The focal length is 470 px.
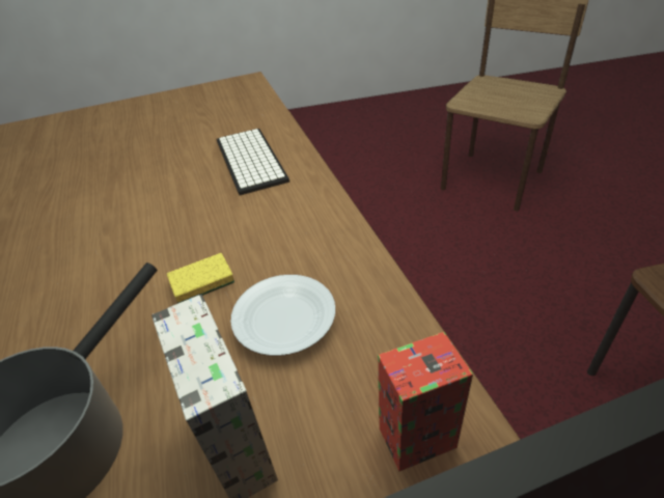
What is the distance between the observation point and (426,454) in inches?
23.97

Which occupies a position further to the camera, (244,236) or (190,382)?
(244,236)

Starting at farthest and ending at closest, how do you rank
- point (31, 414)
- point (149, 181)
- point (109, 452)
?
point (149, 181) > point (31, 414) > point (109, 452)

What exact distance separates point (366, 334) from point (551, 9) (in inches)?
76.09

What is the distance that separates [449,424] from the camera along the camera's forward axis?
1.888 ft

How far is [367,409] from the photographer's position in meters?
0.683

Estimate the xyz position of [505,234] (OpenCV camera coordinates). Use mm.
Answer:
(795, -64, 2129)

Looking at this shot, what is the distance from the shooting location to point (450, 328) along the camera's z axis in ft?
5.758

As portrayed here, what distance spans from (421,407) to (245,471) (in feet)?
0.748

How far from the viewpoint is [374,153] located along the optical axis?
2768 mm

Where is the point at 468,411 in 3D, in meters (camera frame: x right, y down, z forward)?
(0.196, 0.233, 0.669)

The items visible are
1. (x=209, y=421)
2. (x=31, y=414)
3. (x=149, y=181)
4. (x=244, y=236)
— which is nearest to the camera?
(x=209, y=421)

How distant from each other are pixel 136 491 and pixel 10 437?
22.9 cm

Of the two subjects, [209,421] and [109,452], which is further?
[109,452]

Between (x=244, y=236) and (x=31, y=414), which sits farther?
(x=244, y=236)

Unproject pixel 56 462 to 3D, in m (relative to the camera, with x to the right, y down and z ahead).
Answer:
(-0.329, 0.254, 0.555)

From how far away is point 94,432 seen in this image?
23.81 inches

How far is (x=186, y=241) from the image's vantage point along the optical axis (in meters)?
1.012

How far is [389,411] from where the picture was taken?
567mm

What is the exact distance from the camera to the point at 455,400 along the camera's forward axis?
0.541 m

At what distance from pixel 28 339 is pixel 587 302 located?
1811 millimetres

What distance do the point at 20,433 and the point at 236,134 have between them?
2.963ft

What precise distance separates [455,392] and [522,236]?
175.9cm
